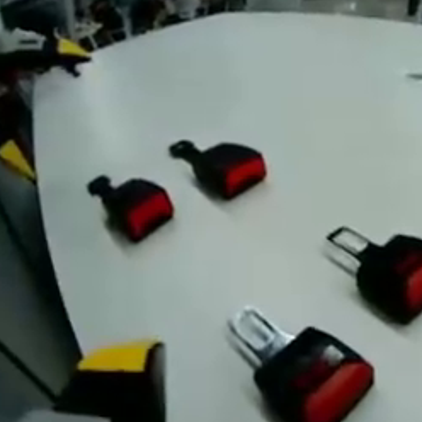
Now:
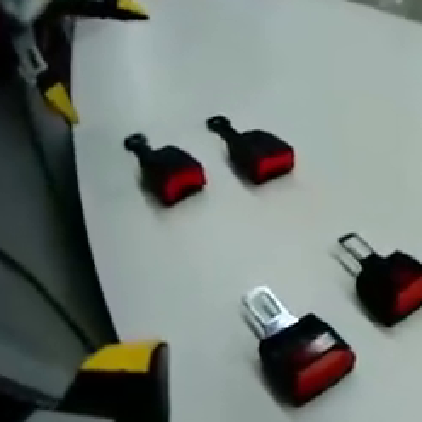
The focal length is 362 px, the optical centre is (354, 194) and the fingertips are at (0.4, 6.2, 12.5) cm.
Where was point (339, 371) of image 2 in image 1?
[356, 390]
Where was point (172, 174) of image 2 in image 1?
[135, 205]
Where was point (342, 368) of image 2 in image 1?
[360, 385]
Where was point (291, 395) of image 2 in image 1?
out of view
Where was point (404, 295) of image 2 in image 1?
[414, 283]
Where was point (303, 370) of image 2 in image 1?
[312, 395]
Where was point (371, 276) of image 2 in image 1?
[372, 270]
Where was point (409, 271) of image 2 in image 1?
[415, 255]
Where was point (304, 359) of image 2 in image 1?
[311, 382]
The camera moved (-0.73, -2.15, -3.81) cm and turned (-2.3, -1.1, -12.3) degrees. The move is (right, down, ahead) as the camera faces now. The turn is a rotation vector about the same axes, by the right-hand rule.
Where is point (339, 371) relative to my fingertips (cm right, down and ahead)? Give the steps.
In image 1: (356, 390)
Lens distortion: too large to triangulate
Estimated depth ~ 20.4 cm
Right of the camera ~ -0.9 cm
Down from the camera ~ 10.9 cm
From the fingertips = (right, down, depth) - fingertips = (-0.9, 10.9, 20.4) - (0.4, 6.2, 12.5) = (-1.3, 4.7, 7.9) cm
If I closed now, would that point be between the fingertips? no
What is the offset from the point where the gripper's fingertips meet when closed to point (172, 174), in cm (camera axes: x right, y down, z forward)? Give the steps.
In image 1: (135, 205)
Lens distortion: too large to triangulate
Estimated depth ~ 29.9 cm
Right of the camera ~ -16.6 cm
Down from the camera ~ -1.9 cm
From the fingertips = (right, down, depth) - fingertips = (-16.6, -1.9, 29.9) - (0.4, 6.2, 12.5) = (-17.0, -8.1, 17.4) cm
If I closed now, would that point be between the fingertips? no
